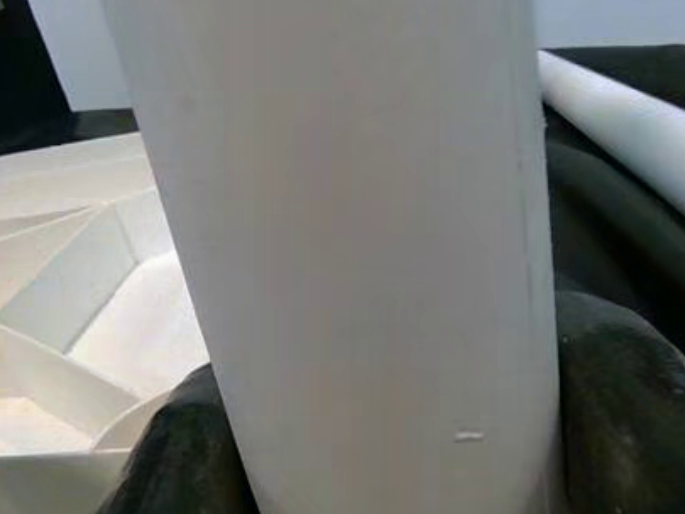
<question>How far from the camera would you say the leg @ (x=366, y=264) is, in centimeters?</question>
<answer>About 5.6 cm from the camera.</answer>
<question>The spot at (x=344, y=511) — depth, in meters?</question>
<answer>Close to 0.064 m.</answer>
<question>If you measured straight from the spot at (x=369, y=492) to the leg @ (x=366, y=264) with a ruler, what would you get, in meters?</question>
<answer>Roughly 0.023 m.</answer>
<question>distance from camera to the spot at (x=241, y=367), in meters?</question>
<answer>Depth: 0.062 m.</answer>
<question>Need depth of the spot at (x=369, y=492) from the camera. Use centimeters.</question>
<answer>Roughly 6.3 cm from the viewpoint.</answer>
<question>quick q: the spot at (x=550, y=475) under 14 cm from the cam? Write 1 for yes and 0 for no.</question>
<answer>1</answer>
